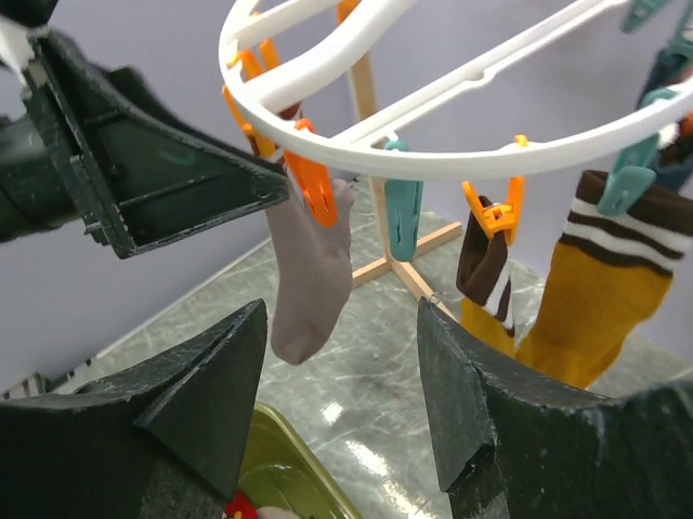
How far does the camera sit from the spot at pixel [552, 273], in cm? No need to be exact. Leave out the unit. 30
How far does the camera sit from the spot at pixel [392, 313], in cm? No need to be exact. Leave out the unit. 66
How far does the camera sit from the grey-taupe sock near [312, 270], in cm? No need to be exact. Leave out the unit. 42
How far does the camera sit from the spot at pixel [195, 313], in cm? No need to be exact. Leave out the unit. 73
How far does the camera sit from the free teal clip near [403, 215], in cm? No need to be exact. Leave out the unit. 24
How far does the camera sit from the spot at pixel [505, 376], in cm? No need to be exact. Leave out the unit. 8
